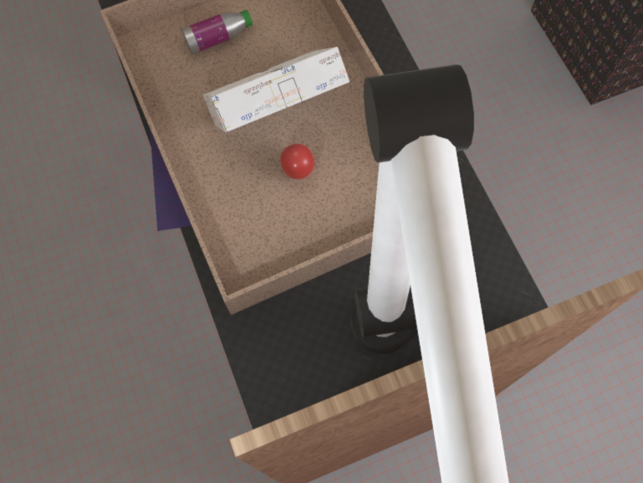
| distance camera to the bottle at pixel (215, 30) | 1.29 metres |
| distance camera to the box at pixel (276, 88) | 1.11 metres |
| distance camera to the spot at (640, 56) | 2.04 metres |
